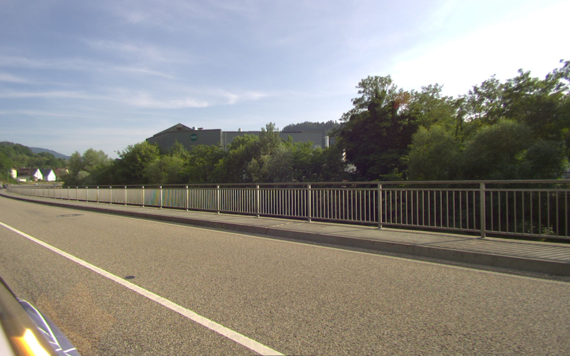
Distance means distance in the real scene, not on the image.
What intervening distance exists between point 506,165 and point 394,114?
14.3 metres

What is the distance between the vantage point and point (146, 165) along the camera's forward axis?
65.4 metres

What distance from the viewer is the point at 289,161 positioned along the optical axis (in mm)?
37895

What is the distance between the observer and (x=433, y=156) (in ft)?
93.5

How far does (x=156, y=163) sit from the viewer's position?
62.7 m

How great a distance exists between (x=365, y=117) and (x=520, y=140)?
52.3 feet

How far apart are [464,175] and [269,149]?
27.2m

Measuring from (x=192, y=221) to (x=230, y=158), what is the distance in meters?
35.1

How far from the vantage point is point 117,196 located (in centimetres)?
1848

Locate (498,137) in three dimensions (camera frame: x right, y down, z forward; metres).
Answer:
(18.12, -3.16, 24.62)

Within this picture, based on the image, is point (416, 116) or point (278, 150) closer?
point (416, 116)

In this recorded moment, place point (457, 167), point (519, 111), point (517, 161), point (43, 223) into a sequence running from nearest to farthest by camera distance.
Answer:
1. point (43, 223)
2. point (517, 161)
3. point (457, 167)
4. point (519, 111)

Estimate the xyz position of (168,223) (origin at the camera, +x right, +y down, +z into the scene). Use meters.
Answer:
(-4.13, 1.68, 10.91)

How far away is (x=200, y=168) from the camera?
169 feet

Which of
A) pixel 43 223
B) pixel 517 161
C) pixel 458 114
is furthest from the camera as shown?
pixel 458 114

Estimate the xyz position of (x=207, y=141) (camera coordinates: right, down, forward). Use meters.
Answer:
(-19.24, -9.05, 77.37)

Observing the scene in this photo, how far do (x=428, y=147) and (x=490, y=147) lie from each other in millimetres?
5125

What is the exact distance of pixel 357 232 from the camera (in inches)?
1383

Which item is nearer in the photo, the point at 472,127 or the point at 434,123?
the point at 434,123

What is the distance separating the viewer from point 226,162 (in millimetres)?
45601

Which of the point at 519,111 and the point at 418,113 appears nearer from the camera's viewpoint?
the point at 519,111

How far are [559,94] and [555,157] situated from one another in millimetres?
12087

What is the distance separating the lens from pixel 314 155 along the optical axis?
40.6 m
